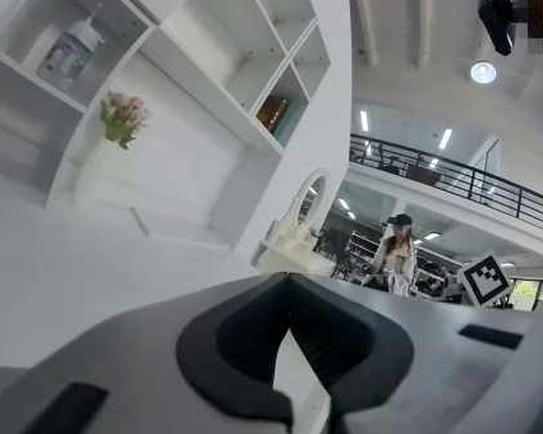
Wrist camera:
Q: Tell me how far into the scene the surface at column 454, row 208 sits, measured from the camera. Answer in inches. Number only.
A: 123.3
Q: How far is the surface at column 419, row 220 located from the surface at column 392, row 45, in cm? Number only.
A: 498.1
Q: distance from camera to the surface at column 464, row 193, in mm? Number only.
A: 3243
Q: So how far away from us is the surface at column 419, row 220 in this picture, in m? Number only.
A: 4.387
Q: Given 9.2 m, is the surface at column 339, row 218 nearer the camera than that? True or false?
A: true
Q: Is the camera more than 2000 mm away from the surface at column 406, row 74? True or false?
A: true
